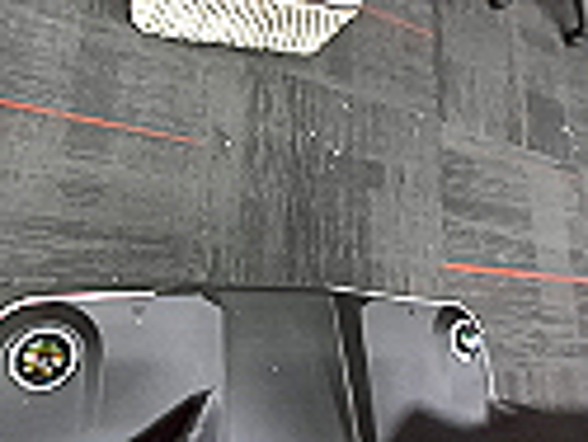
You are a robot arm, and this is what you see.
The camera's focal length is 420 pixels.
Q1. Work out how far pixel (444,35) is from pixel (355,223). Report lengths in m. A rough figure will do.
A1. 0.66 metres

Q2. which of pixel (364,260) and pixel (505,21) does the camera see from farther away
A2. pixel (505,21)

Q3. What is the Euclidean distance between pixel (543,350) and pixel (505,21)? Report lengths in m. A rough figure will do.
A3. 1.01 metres

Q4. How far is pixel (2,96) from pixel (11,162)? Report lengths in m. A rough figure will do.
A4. 0.10 metres

